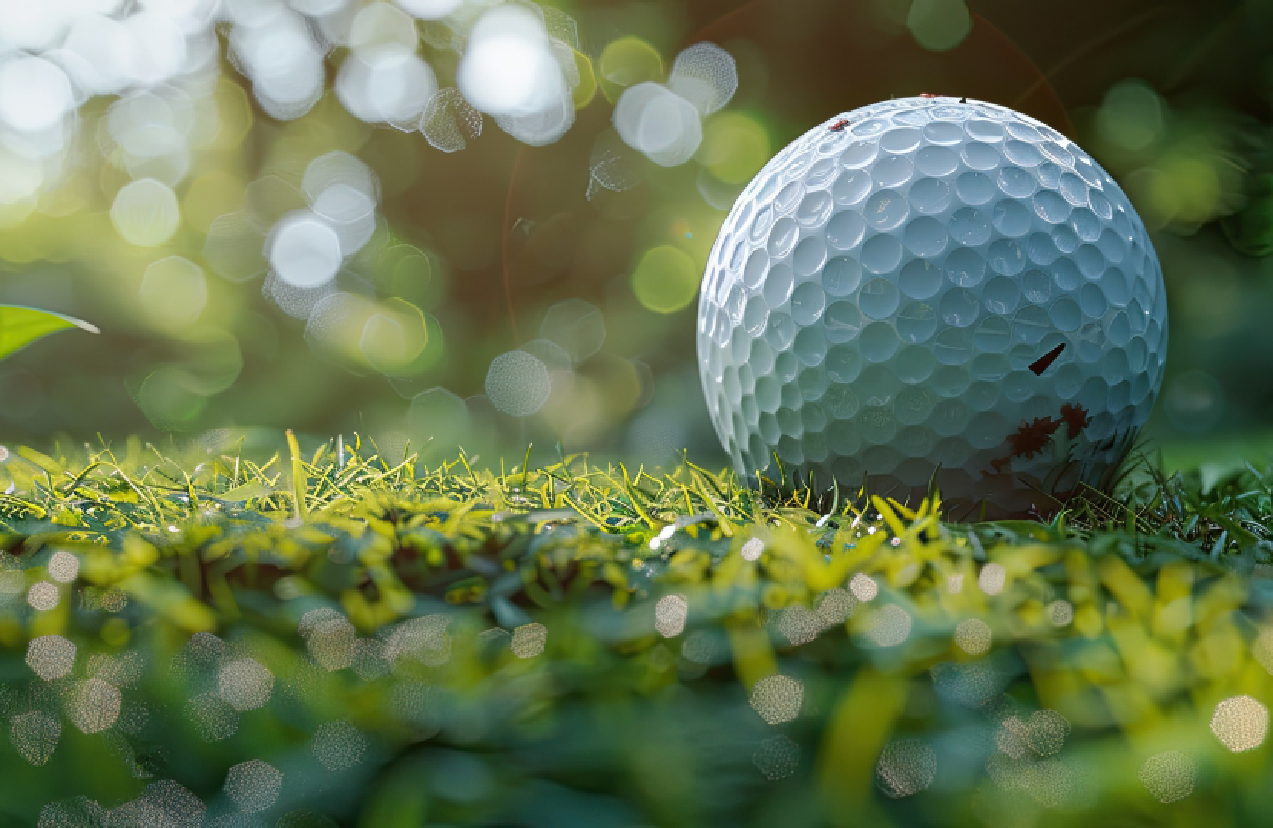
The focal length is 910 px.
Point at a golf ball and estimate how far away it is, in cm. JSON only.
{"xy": [933, 313], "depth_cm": 8.0}
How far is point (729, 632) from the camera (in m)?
0.044
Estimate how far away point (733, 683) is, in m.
0.043
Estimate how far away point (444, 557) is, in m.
0.052
